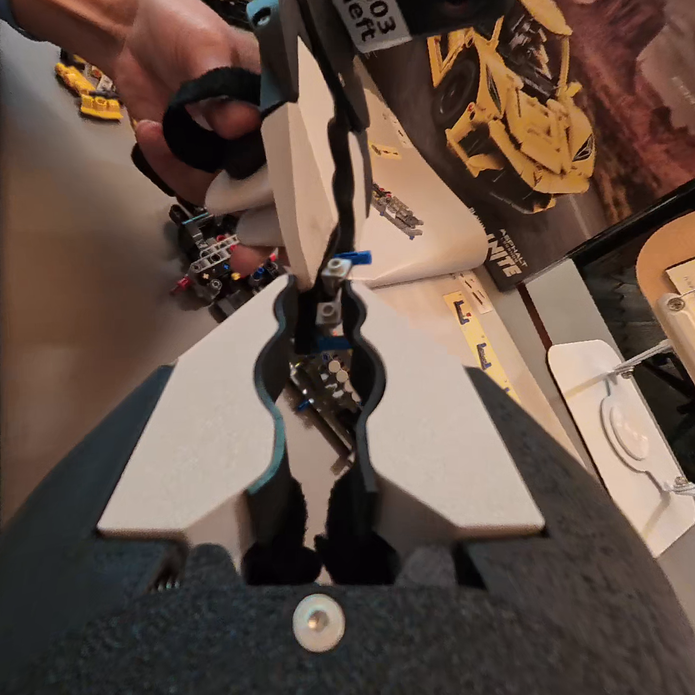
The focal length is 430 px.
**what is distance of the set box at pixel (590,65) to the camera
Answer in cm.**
~38.4 cm.

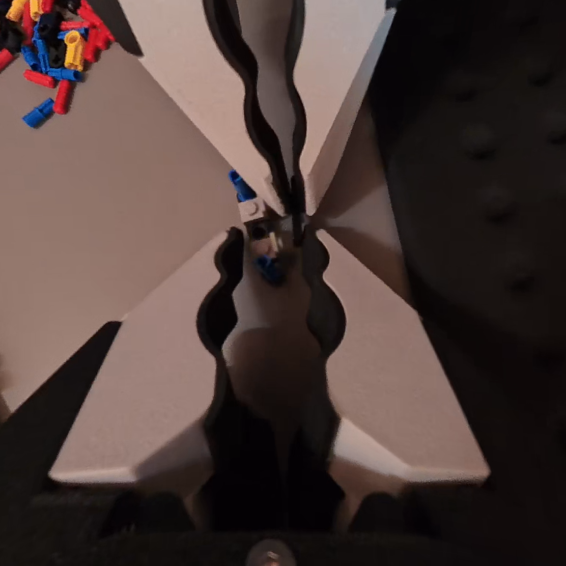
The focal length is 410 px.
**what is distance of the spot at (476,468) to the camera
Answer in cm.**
~6.5 cm.

